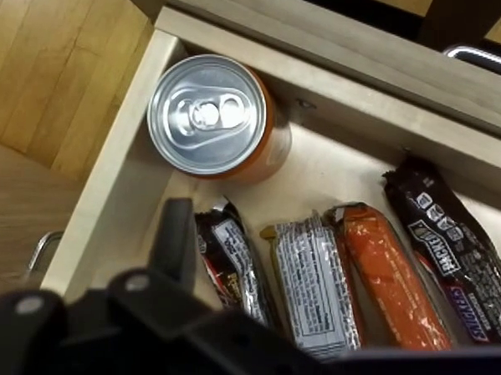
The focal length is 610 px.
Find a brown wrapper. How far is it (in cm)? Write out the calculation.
Pixel: (448, 237)
Edges: (435, 277), (490, 242)
Span in the image = √((490 - 435)² + (277 - 242)²) = 65 px
Real span ≈ 3.4 cm
Distance = focal length × real span / span in the image = 610 × 3.4 / 65 = 31.9 cm
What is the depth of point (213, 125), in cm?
27.0
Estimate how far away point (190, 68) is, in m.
0.28
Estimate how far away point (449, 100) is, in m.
0.25
